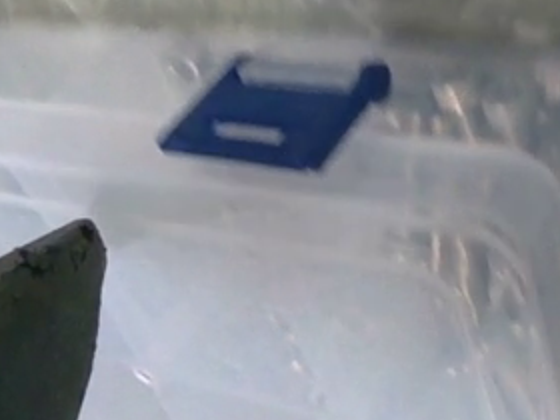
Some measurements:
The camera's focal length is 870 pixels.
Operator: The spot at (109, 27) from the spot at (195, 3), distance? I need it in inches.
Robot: 1 inch
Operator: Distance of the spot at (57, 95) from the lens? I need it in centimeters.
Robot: 18 centimeters
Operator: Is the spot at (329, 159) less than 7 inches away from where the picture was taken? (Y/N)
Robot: Y
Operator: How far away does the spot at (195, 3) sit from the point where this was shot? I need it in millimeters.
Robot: 170 millimeters
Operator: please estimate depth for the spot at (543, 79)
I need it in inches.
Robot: 5 inches
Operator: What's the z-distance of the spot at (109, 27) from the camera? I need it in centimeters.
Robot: 19 centimeters
